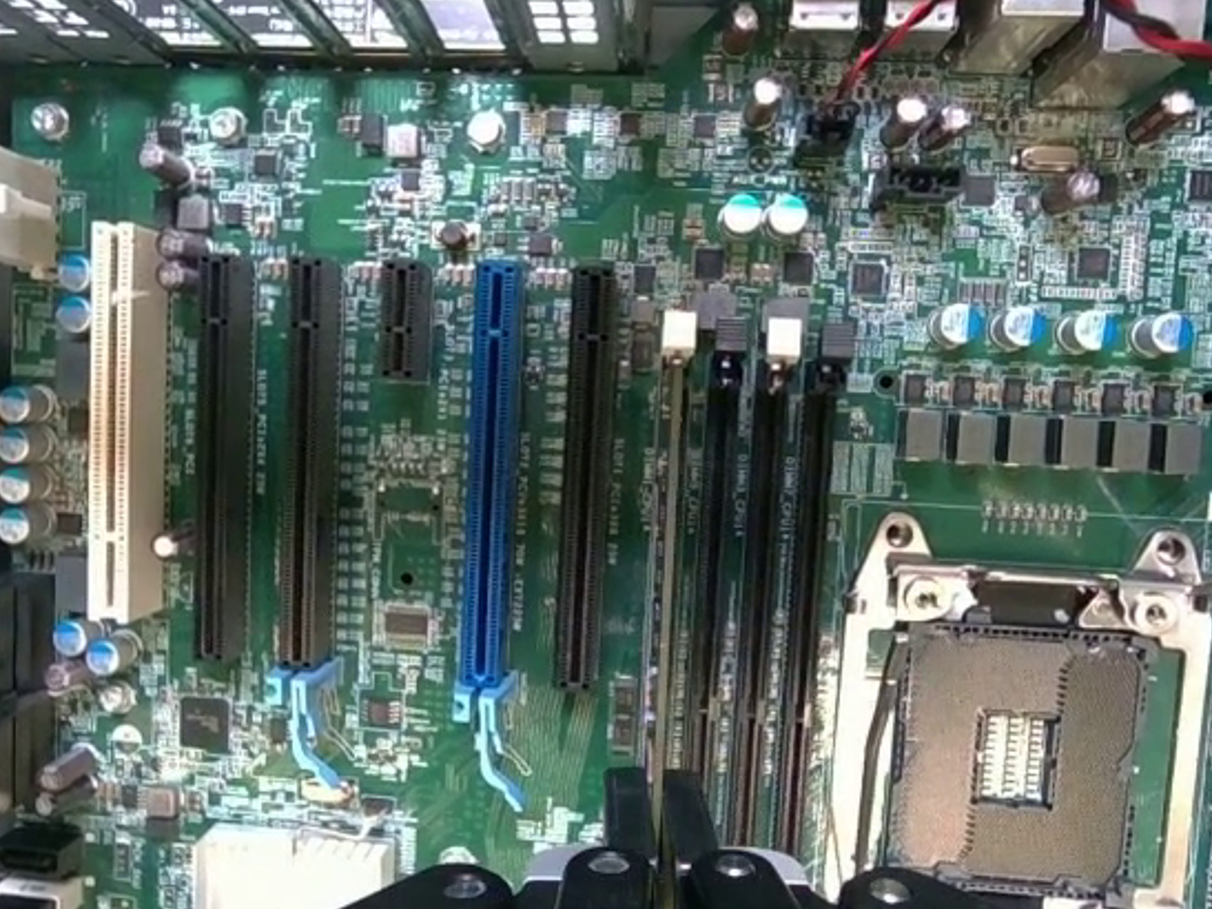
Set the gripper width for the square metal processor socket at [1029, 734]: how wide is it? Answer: 5 cm or so.
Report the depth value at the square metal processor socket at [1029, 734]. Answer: Around 19 cm.
